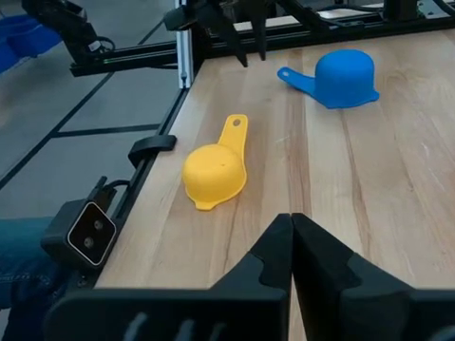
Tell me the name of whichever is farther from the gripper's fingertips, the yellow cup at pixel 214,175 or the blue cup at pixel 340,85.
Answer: blue cup
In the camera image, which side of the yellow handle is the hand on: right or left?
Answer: right
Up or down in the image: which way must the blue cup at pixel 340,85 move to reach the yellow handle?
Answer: down
